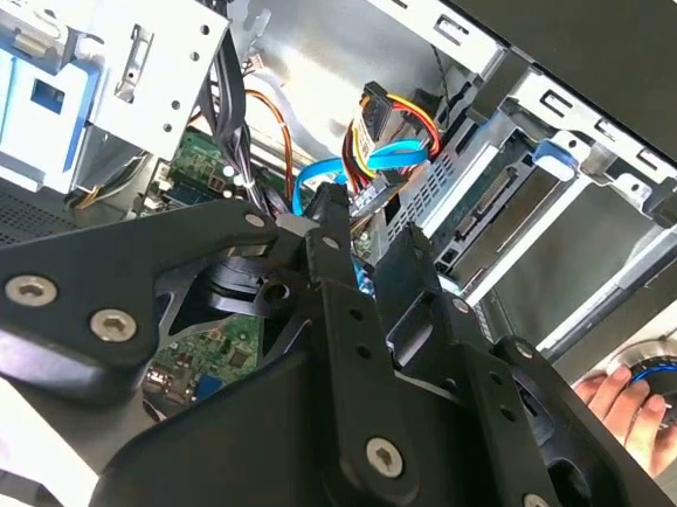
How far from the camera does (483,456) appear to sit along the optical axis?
0.243 feet

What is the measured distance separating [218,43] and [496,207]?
0.132m

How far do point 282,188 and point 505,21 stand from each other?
231 mm

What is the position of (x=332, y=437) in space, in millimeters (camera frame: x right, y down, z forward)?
(-1, 25, 64)

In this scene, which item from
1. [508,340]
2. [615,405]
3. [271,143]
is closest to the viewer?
[508,340]

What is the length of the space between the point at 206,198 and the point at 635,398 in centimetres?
41.5

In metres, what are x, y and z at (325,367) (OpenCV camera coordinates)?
(-0.002, 0.019, 0.076)

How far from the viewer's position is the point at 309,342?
0.088m

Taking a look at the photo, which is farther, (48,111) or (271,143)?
(271,143)

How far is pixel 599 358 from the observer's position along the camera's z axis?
221mm

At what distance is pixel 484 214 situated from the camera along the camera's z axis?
0.206 m

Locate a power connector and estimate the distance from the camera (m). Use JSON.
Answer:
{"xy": [377, 119], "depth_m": 0.210}

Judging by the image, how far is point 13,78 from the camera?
0.537ft

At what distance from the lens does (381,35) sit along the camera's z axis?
30.9 centimetres

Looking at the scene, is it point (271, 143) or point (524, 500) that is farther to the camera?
point (271, 143)

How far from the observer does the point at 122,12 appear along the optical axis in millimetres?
160

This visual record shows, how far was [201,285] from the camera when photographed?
10.3 centimetres

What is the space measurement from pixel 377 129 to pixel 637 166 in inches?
4.17

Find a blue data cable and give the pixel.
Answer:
(301, 187)
